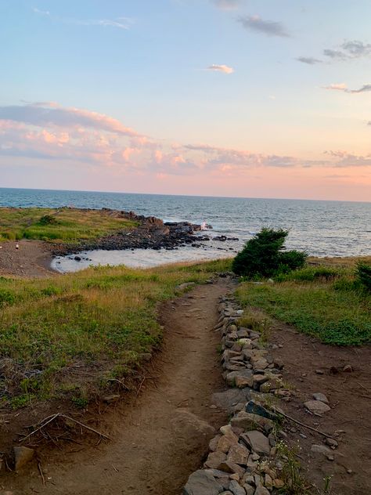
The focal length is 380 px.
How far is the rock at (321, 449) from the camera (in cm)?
584.4
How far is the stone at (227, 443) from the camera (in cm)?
580.1
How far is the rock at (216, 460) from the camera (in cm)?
546.5
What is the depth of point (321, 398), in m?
7.418
